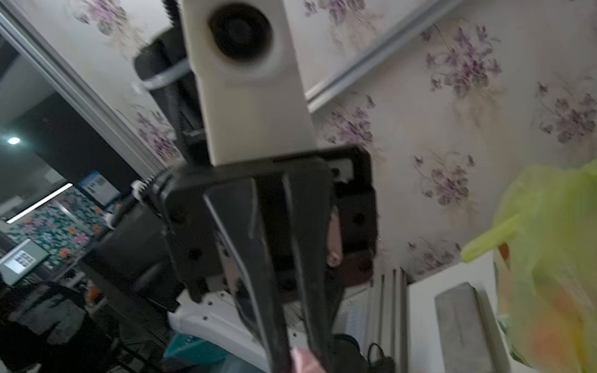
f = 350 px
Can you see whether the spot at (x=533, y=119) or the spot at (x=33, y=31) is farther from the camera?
spot at (x=33, y=31)
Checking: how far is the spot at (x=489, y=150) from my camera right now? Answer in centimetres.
58.3
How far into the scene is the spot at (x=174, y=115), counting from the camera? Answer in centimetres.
25.0
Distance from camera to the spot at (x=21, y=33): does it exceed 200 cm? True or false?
false
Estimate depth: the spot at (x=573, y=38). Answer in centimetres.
47.6
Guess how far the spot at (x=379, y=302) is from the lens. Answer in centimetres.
68.9
